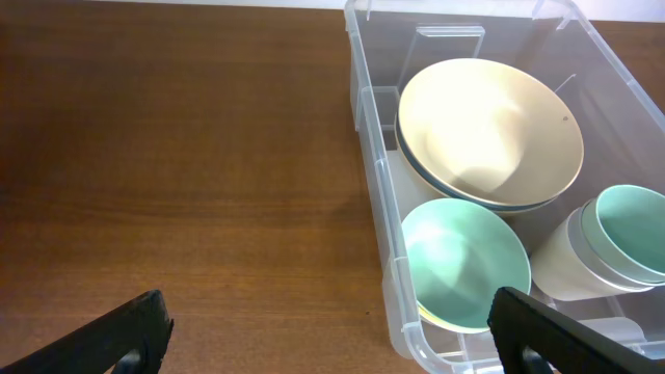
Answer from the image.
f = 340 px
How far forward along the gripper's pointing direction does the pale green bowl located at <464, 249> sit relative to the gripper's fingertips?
21.5 cm

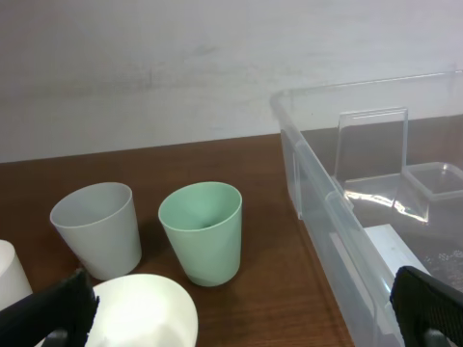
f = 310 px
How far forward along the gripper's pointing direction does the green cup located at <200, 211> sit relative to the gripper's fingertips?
21.3 cm

